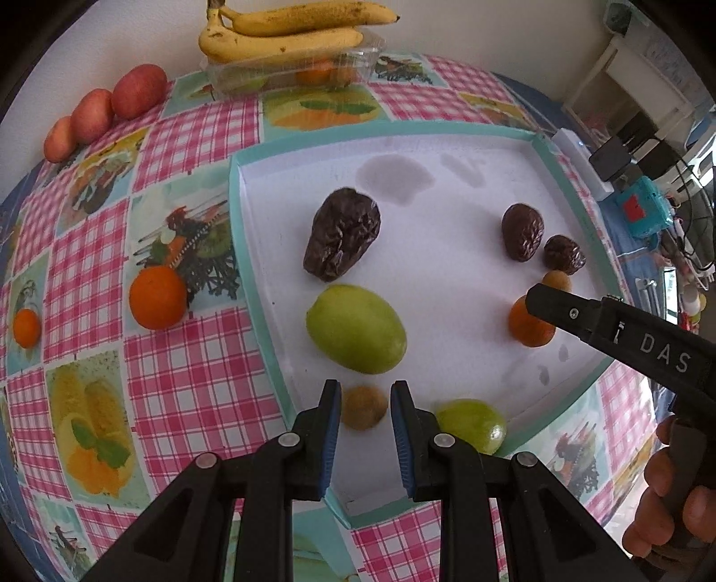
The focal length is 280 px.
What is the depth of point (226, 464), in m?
0.068
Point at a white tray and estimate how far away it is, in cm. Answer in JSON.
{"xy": [443, 182], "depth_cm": 19.7}
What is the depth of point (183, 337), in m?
0.147
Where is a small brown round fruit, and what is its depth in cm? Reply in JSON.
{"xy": [364, 407], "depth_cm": 14.0}
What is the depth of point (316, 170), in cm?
18.1
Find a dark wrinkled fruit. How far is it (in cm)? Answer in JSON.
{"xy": [347, 223], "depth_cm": 14.3}
